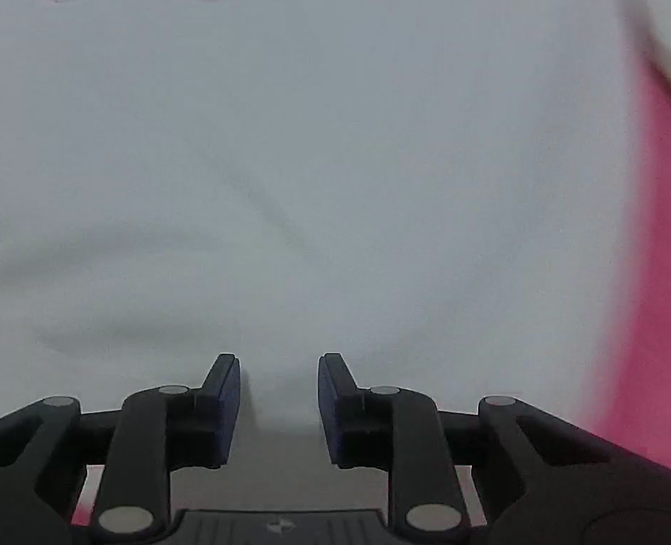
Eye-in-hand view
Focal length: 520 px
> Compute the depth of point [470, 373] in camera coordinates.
19.3 centimeters
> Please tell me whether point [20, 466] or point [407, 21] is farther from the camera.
point [407, 21]
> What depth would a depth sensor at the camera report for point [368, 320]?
19.9 centimeters
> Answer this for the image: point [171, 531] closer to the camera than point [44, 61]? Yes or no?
yes
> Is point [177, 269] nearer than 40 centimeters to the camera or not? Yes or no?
yes
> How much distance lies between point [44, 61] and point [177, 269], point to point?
14.6 centimeters
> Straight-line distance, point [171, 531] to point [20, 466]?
2.6 centimeters
